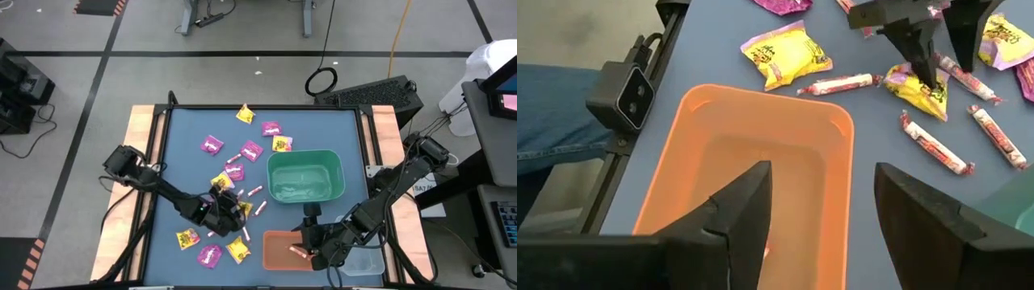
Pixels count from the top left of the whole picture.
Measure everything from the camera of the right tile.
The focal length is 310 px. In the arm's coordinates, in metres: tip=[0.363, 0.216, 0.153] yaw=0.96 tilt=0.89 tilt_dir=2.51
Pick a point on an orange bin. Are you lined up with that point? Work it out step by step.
Orange bin: pixel (695, 132)
Where the gripper would land if lowered straight down: (807, 243)
Error right in the picture ~ -0.091 m
Error up in the picture ~ 0.078 m
Picture right, in the arm's axes = (cos(yaw), sin(yaw)) = (cos(0.96), sin(0.96)) = (0.574, 0.819)
Picture up, in the arm's axes = (-sin(yaw), cos(yaw)) = (-0.819, 0.574)
Move = error right * picture right + error up * picture up = -0.091 * (0.574, 0.819) + 0.078 * (-0.819, 0.574) = (-0.116, -0.030) m
Target = tip + move = (0.363, 0.216) + (-0.116, -0.030) = (0.247, 0.186) m
Distance to move = sqrt((-0.116)**2 + (-0.030)**2) = 0.120 m
Lined up (within 0.02 m)? 0.120 >= 0.02, so no
